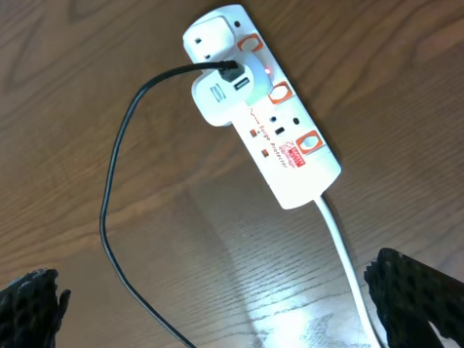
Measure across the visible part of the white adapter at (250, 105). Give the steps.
Physical span: about 20.4 cm
Opposite edges: (197, 20), (310, 200)
Apparent span = sqrt((310 - 197)^2 + (200 - 20)^2) = 213 px
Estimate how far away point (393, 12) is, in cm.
28.4
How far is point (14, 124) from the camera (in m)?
0.432
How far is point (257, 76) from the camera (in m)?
0.270
